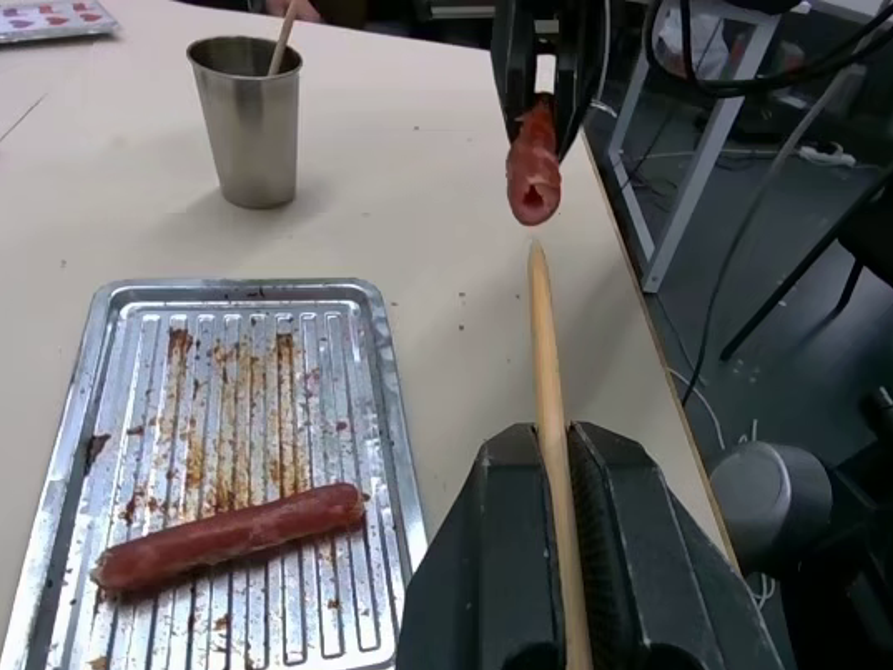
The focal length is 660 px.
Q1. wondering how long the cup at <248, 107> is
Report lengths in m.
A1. 0.104 meters

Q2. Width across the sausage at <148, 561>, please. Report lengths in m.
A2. 0.016 meters

